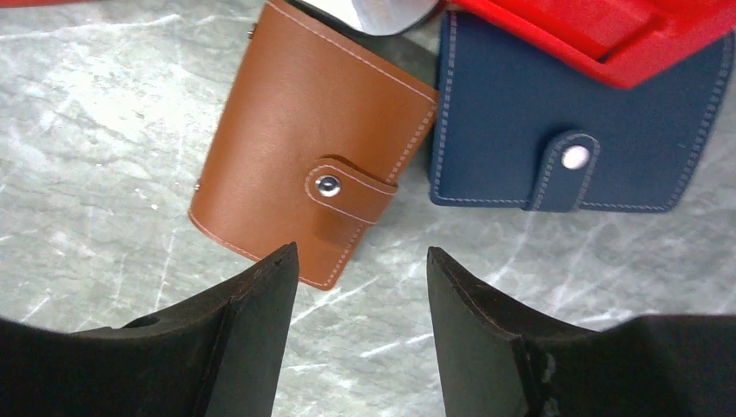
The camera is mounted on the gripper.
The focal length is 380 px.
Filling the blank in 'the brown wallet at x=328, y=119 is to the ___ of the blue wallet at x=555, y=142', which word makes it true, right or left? Left
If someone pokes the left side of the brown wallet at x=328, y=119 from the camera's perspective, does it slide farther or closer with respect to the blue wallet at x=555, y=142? Closer
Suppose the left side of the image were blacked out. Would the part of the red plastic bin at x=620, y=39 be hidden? No
